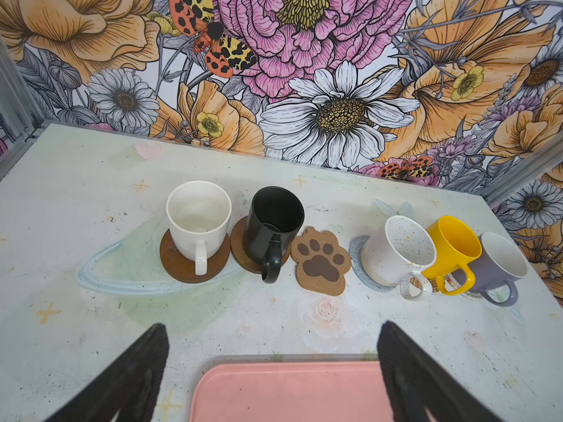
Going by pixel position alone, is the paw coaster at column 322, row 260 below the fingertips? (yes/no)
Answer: no
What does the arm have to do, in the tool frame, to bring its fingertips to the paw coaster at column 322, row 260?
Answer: right 91 mm, down 198 mm, forward 283 mm
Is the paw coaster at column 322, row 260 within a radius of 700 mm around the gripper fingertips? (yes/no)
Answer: yes
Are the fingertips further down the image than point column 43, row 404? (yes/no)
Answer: no
